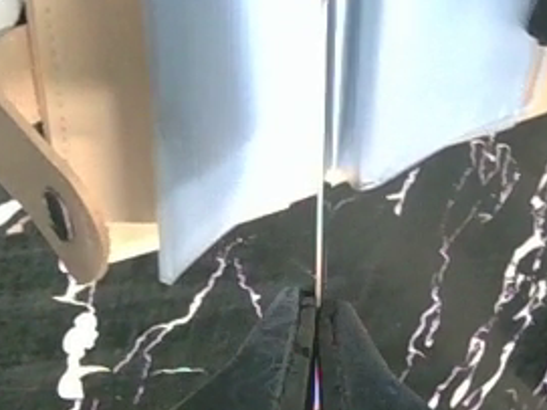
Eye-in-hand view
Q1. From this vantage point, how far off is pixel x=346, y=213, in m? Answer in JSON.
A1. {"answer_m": 0.251}

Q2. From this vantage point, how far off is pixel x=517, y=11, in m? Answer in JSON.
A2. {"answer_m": 0.223}

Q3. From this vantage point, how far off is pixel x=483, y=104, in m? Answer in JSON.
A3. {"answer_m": 0.238}

